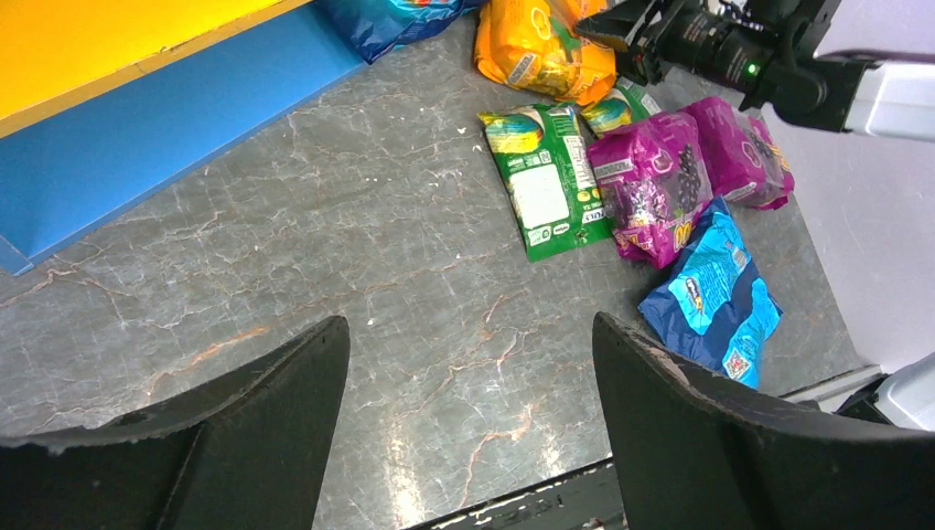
### which object is closer to the fingertips, the yellow board located at 79,46 or the smaller green packet located at 534,133? just the name please.
yellow board

### The yellow board located at 79,46 doesn't move. Which way, right or left, does the orange bag located at 534,55 need to travel in the image to reach it?
left

### Which way must the purple candy bag located at 647,162 move to reach the yellow board located at 79,46, left or right?
left

### Does the yellow board located at 79,46 have to move farther from or closer to the camera to get to the orange bag located at 534,55?
farther

